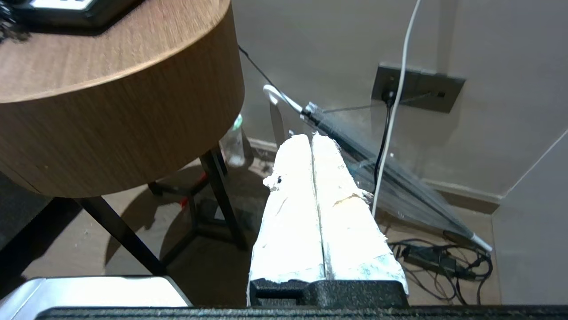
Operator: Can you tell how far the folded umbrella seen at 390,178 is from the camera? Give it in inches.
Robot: 27.3 in
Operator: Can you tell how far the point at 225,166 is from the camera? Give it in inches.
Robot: 37.3 in
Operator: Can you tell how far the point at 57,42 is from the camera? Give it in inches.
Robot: 13.4 in
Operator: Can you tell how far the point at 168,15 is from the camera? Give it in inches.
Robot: 14.7 in
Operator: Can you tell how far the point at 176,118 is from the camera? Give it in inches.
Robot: 13.6 in
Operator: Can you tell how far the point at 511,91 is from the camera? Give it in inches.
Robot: 21.5 in
